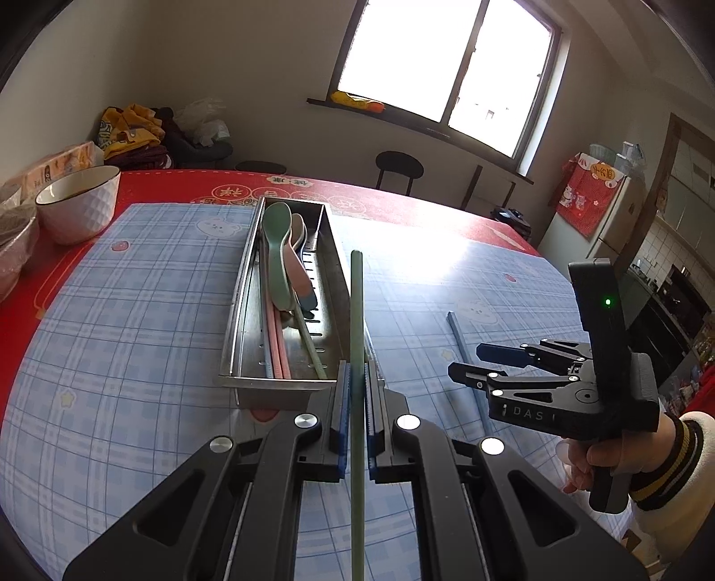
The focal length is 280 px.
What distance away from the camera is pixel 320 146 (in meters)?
1.15

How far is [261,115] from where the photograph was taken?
0.98 m

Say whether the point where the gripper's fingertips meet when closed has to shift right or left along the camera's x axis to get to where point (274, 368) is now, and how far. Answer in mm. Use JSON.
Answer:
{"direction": "left", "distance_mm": 58}

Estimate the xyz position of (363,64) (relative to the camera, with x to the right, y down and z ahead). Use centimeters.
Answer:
(4.5, -118.4, 102.4)

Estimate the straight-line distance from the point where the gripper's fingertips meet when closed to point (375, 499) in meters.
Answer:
0.09

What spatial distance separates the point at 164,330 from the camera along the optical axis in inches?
7.27

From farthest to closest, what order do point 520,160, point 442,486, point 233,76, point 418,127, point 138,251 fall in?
point 520,160, point 418,127, point 233,76, point 138,251, point 442,486

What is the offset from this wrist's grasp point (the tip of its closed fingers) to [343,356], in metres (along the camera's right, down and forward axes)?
(-0.009, 0.013, 0.088)

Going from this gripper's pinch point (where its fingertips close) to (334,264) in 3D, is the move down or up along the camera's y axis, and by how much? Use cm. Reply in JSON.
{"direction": "up", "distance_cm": 6.7}

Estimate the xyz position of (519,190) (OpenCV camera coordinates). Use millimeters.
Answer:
(1141, -744, 1568)

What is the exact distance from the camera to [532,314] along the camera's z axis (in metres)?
0.37

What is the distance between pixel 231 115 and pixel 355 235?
41.18 inches

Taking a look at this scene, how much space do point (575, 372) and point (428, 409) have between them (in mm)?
120

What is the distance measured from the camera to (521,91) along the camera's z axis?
1.23m

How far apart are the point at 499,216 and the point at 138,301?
158.6cm

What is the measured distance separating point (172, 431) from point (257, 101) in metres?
1.28

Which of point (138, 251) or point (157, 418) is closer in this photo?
point (157, 418)

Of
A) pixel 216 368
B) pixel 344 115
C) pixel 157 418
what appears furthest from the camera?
pixel 344 115

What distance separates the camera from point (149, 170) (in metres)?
0.44

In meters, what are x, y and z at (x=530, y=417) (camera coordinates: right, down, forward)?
(0.106, 0.072, 0.130)

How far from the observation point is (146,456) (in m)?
0.11

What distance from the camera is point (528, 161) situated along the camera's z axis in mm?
1460

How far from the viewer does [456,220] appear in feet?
2.10

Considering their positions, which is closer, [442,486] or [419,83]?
[442,486]

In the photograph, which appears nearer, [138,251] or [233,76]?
[138,251]

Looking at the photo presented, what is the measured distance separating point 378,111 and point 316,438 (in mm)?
1366

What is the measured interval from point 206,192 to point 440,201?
1395 mm
